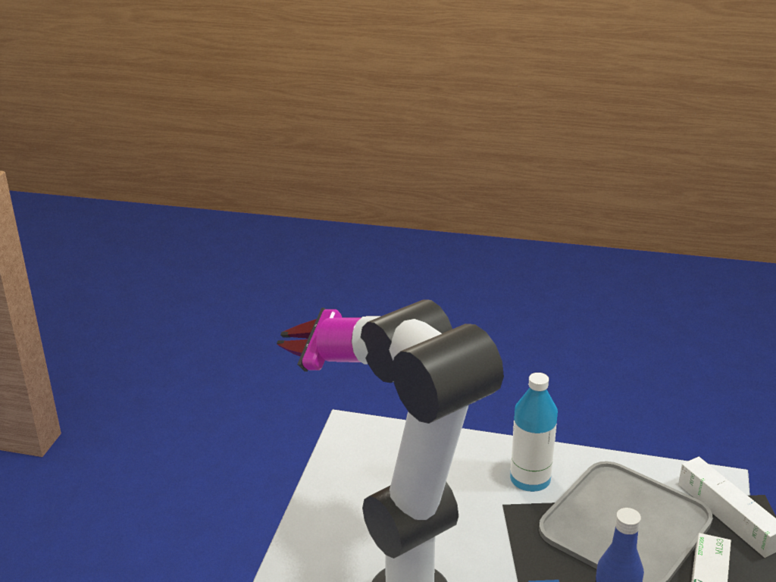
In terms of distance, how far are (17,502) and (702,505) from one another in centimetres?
189.2

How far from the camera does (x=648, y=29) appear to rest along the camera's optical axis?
11.607 ft

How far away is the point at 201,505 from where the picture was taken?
2799mm

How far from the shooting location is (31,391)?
2.86 meters

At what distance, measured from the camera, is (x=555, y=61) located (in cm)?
366.0

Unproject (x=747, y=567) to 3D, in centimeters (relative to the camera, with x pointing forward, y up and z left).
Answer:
(156.6, -41.2, -53.5)

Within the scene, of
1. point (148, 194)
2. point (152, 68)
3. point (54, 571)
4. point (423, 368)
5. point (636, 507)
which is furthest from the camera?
point (148, 194)

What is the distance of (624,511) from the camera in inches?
52.81

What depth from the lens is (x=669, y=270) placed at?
3.84 m

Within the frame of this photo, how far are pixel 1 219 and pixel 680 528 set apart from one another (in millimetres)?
1818

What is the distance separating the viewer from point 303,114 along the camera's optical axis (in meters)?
3.97

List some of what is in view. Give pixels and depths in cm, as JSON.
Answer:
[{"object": "box", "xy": [730, 505], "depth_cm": 162.2}, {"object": "tray", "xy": [598, 506], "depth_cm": 167.6}]

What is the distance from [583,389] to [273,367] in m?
0.97

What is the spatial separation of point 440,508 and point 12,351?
1757 millimetres

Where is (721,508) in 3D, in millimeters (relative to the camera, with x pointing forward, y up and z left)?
(1642, -339, -520)

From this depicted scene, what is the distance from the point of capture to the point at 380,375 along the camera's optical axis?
1.44 metres

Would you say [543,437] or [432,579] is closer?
[432,579]

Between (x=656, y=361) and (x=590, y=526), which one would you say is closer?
(x=590, y=526)
